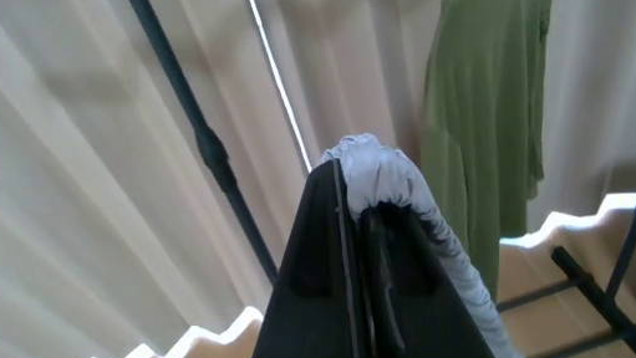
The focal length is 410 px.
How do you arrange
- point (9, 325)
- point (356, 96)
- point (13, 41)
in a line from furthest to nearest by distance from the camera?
point (9, 325) → point (356, 96) → point (13, 41)

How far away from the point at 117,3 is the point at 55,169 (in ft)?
1.078

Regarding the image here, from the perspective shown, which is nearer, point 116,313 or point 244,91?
point 244,91

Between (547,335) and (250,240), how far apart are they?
0.811 metres

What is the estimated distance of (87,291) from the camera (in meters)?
0.937

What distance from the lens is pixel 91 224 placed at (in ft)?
2.681

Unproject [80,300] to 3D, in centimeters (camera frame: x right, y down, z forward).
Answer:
(-56.6, 28.9, 94.7)

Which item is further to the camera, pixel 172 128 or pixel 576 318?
pixel 576 318

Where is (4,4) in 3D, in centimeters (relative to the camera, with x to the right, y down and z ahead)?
(-43.8, -24.4, 56.8)

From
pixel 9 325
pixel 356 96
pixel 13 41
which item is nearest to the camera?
pixel 13 41

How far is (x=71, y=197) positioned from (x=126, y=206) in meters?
0.098

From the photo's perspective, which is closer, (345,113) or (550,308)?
(345,113)

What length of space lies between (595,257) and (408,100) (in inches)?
29.80

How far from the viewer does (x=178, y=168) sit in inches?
30.51

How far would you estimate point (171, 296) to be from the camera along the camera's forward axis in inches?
39.04

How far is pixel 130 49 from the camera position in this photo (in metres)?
0.634

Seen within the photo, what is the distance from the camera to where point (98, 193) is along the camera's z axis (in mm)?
776

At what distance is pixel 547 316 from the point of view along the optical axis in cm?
101.5

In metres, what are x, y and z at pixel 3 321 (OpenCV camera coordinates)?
(-0.754, 0.342, 0.949)

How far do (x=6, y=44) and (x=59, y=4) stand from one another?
10.6 cm

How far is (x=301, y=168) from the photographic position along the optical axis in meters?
0.844

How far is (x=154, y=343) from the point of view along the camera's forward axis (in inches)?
43.66

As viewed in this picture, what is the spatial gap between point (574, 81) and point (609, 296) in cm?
48.9
